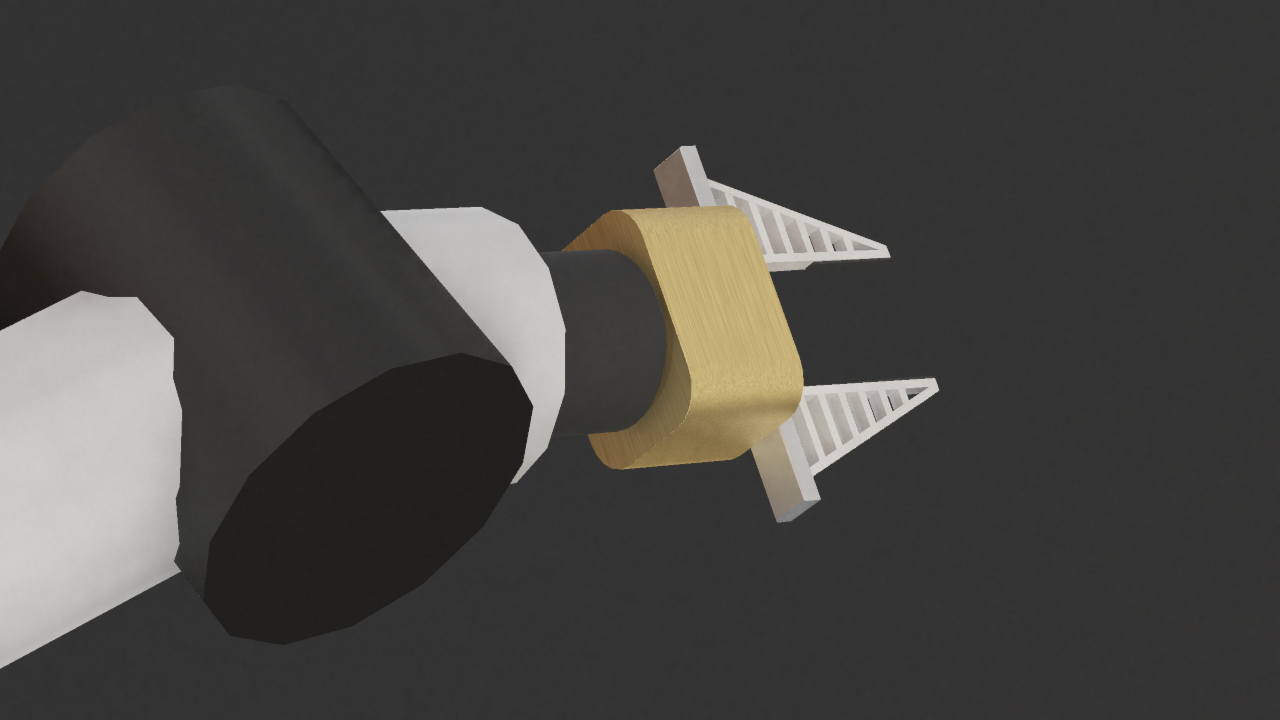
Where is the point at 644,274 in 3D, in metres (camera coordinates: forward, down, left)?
(1.195, -0.023, -0.001)

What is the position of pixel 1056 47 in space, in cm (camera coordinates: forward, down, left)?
(244.3, -17.0, -22.7)

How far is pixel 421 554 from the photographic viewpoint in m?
1.145

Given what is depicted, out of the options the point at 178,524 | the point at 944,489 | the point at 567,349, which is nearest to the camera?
the point at 178,524

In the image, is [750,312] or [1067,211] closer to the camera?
[750,312]

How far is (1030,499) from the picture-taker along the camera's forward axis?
2268mm

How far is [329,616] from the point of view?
113.9cm

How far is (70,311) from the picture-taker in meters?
1.103

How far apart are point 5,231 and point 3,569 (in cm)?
134.4

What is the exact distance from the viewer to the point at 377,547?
1.130 meters

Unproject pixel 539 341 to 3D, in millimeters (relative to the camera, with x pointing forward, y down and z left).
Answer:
(1149, -5, 26)

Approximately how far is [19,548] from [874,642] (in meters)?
1.186

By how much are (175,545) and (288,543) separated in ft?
0.091

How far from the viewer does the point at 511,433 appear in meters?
1.131

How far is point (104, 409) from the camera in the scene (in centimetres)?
108.2

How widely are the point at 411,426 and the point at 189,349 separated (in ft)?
0.189

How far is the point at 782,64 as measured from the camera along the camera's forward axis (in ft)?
8.012

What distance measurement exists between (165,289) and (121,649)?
3.785 feet

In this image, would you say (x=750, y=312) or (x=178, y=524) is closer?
(x=178, y=524)

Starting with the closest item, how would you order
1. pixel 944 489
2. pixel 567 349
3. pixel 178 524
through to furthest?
pixel 178 524 < pixel 567 349 < pixel 944 489

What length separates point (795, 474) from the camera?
121.7cm

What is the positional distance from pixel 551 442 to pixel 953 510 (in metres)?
0.209

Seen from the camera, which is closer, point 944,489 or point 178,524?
point 178,524
